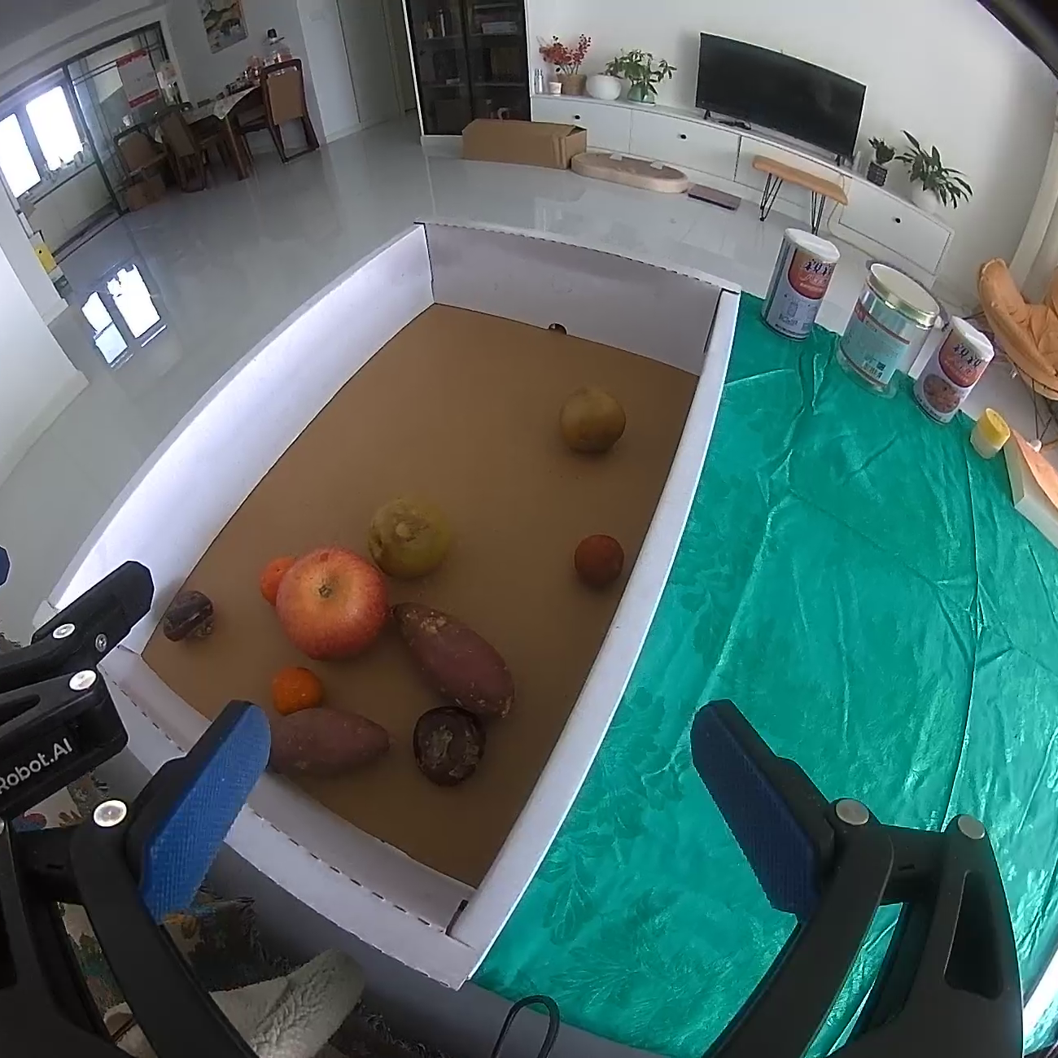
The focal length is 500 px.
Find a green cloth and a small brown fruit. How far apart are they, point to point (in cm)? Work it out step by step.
Green cloth: at (877, 652), depth ≈ 27.6 cm
Small brown fruit: at (598, 560), depth ≈ 29.8 cm
Offset in the image plane ≈ 22.9 cm
Depth offset = 29.8 − 27.6 = 2.2 cm
Straight-line distance = √(offset in the image plane² + depth offset²) = √(22.9² + 2.2²) = 23.0 cm
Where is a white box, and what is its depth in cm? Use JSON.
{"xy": [666, 505], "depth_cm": 22.9}
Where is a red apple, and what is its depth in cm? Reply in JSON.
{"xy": [332, 601], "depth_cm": 26.6}
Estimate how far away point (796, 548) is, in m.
0.323
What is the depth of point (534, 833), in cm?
16.6
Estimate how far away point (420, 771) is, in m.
0.266
